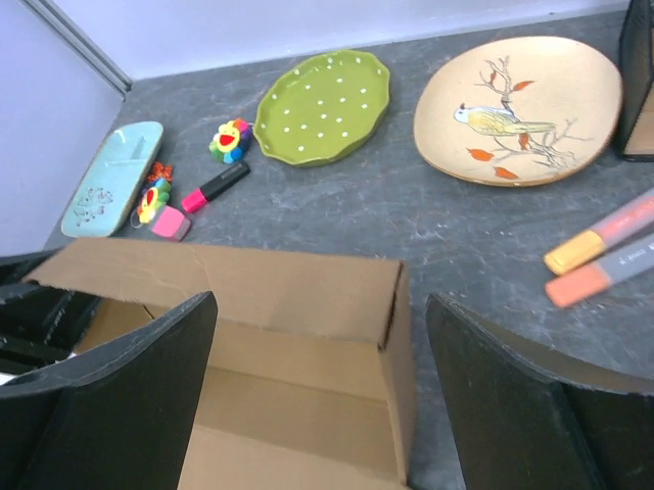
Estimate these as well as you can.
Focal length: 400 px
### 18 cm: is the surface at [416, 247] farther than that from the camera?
Yes

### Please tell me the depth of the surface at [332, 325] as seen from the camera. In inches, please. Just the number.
7.7

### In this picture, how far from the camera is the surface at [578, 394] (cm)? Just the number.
6.1

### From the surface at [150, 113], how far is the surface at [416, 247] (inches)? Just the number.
22.4

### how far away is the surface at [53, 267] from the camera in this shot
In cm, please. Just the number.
28.3

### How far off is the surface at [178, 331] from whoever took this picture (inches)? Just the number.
4.4

